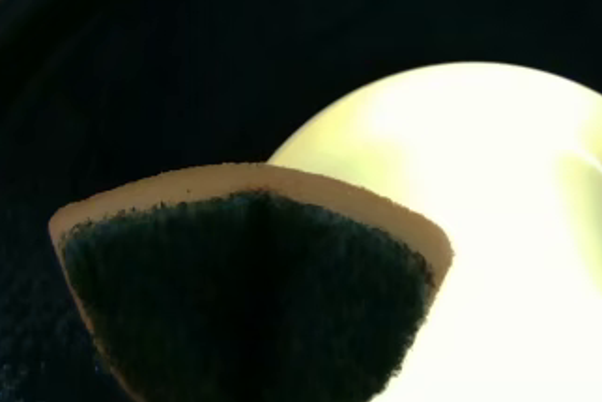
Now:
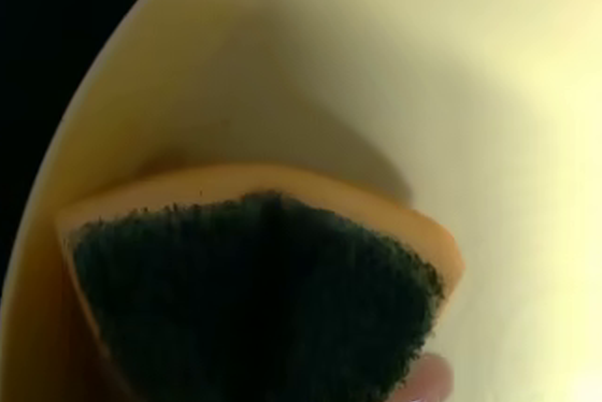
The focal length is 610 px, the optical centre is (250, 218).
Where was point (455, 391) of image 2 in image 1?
[404, 367]
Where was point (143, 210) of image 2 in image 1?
moved
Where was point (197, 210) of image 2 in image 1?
moved
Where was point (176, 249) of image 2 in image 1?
moved
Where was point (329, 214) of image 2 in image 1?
moved
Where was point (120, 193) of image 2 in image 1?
moved
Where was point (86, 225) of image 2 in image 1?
moved
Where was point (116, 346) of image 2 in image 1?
on the gripper
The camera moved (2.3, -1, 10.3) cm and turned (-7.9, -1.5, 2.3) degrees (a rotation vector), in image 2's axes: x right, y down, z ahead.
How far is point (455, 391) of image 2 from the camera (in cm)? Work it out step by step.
Same point in image 1: (404, 367)
Lens distortion: small
With the camera's turn undone = (404, 367) rotated by (7.9, 1.5, -2.3) degrees = (421, 275)
Shift in y = 275 - 391 = -116 px
Pixels from centre = 275 - 218 = 57 px
Depth = (focal length × move down - pixels from centre × move ahead) / shift = (610 × (-1) - 57 × 10.3) / (-116) = (-610 - 587.1) / (-116) = -1197.1 / (-116) = 10.3 cm
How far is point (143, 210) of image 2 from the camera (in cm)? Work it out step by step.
Same point in image 1: it moved, so can't triangulate
Depth by eye ≈ 8.7 cm
